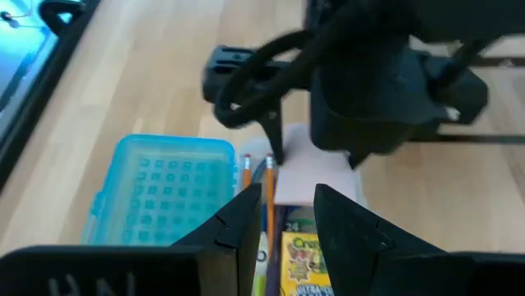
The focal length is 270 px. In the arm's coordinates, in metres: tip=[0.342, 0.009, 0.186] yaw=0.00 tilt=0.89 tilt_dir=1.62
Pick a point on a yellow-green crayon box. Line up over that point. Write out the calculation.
Yellow-green crayon box: at (305, 279)
Going straight down, the gripper lands at: (286, 259)
Gap right in the image ≈ 0.016 m
Gap up in the image ≈ -0.017 m
Image right, in the arm's axes = (cos(yaw), sin(yaw)) = (cos(0.00), sin(0.00)) = (1.000, 0.000)
Image up, in the arm's axes = (-sin(yaw), cos(yaw)) = (0.000, 1.000)
Move = gap right · image right + gap up · image up = 0.016 · (1.000, 0.000) + (-0.017) · (0.000, 1.000) = (0.016, -0.017) m
New position = tip + move = (0.342, 0.009) + (0.016, -0.017) = (0.358, -0.008) m
Length of the move = √(0.016² + (-0.017)²) = 0.023 m
Lined up to begin with (within 0.02 m)? 0.023 ≥ 0.02, so no
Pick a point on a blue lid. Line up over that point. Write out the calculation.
Blue lid: at (168, 184)
Going straight down, the gripper lands at: (286, 259)
Gap right in the image ≈ -0.135 m
Gap up in the image ≈ 0.087 m
Image right, in the arm's axes = (cos(yaw), sin(yaw)) = (cos(0.00), sin(0.00)) = (1.000, 0.000)
Image up, in the arm's axes = (-sin(yaw), cos(yaw)) = (0.000, 1.000)
Move = gap right · image right + gap up · image up = -0.135 · (1.000, 0.000) + 0.087 · (0.000, 1.000) = (-0.135, 0.087) m
New position = tip + move = (0.342, 0.009) + (-0.135, 0.087) = (0.207, 0.096) m
Length of the move = √((-0.135)² + 0.087²) = 0.161 m
Lined up to begin with (within 0.02 m)? 0.161 ≥ 0.02, so no
